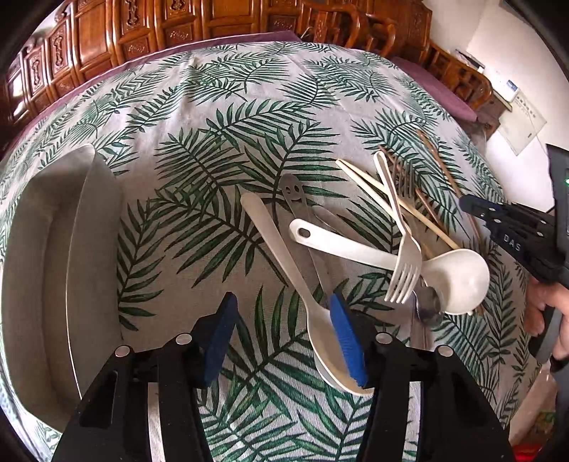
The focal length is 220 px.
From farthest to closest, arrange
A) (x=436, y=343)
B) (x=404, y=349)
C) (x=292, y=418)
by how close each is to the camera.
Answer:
(x=436, y=343), (x=292, y=418), (x=404, y=349)

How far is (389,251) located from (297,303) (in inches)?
3.32

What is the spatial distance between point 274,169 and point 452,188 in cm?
21.3

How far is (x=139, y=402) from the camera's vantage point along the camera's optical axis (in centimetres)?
4.7

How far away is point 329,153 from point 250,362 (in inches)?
7.27

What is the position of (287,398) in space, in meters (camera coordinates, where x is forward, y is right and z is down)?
(0.111, 0.002, 0.097)

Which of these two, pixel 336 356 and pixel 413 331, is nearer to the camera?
pixel 336 356

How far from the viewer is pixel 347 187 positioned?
0.583 ft

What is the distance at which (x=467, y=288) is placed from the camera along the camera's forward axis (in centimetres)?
13.1

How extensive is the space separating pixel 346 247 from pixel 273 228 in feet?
0.165

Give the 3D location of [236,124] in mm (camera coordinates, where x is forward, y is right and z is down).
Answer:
(197, -48, -119)

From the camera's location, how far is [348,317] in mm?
90

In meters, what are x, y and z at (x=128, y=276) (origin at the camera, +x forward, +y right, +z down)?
(0.128, -0.113, 0.025)

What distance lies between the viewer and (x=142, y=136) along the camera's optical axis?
18.3cm

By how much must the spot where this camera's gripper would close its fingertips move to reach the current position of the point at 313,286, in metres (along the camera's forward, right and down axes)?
(0.011, 0.020, -0.005)

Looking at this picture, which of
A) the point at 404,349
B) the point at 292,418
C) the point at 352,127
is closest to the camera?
the point at 404,349

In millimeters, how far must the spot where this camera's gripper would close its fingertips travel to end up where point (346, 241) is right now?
53

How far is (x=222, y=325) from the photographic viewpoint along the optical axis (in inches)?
3.48

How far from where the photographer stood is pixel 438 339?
0.433 ft

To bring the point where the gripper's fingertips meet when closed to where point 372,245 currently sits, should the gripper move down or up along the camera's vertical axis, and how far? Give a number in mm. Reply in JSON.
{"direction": "up", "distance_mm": 32}

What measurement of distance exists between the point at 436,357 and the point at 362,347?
0.101ft

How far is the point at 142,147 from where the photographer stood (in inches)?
6.94

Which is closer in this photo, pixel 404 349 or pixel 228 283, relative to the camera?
pixel 404 349

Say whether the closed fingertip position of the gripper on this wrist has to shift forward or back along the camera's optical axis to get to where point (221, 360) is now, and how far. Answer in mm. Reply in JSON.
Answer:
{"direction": "back", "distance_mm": 51}

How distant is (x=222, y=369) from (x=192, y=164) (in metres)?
0.163

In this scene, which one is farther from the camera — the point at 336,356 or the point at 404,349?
the point at 336,356

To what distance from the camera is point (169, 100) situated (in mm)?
213
